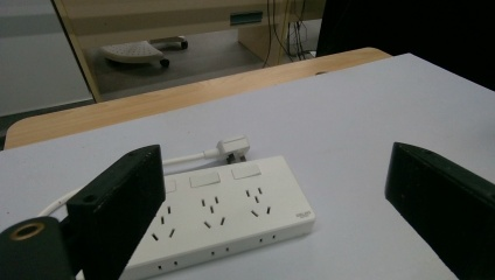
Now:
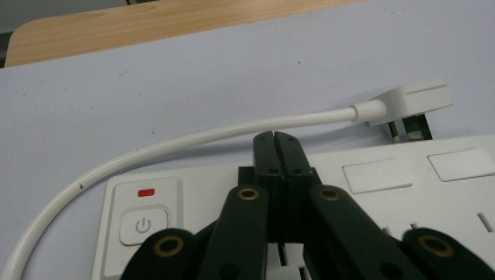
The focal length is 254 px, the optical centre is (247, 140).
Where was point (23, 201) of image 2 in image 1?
[25, 214]
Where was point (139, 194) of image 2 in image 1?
hidden
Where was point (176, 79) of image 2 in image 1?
[116, 147]
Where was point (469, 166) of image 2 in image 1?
[249, 172]
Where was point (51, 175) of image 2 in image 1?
[41, 201]
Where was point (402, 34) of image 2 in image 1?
[251, 112]
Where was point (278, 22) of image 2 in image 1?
[180, 111]
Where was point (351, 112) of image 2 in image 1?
[202, 154]
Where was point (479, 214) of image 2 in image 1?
[246, 190]
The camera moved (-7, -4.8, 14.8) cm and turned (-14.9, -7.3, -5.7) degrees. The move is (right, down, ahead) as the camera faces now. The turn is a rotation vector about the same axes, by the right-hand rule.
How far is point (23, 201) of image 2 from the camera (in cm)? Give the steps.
Match in image 1: (25, 214)
Lens distortion: small
Without the rotation = (25, 214) rotated by (14.9, 7.3, 5.7) degrees = (79, 124)
Parallax in y = 124 - 201 = -77 px
Pixels from centre = 124 - 140 = -16 px
Depth = (focal length * move down - pixels from centre * move ahead) / parallax = (254 * (-4.8) - (-16) * 14.8) / (-77) = (-1219.2 - (-236.8)) / (-77) = -982.4 / (-77) = 12.8 cm
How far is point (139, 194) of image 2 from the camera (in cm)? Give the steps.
Match in image 1: hidden, so can't triangulate
Depth by eye ~ 10.7 cm
